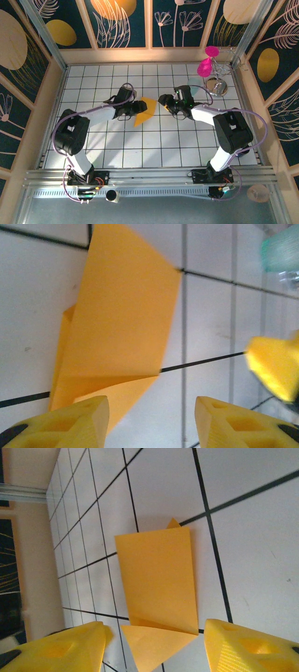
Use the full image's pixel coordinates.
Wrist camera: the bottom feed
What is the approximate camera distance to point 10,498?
61.9cm

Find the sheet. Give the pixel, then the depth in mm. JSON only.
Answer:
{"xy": [156, 581], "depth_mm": 195}

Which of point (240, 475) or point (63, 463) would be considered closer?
point (240, 475)

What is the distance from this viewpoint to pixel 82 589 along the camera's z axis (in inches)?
16.77

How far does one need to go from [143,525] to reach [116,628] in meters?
0.184

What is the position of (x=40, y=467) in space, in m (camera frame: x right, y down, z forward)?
(-0.324, -0.284, 0.546)

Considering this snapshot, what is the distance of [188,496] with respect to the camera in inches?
6.41

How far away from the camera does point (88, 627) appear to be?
0.082 metres

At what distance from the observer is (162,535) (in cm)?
18.2

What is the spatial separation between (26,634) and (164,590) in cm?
62.7

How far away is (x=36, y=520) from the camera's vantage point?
670 mm

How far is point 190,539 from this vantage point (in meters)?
0.162

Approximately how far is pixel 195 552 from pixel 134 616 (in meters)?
0.117

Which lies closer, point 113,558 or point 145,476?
point 145,476

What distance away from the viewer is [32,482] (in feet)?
2.010

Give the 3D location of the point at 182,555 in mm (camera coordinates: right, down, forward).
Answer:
(30, -6, 169)

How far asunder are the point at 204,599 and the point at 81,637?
0.116 meters

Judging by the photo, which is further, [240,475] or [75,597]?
[75,597]
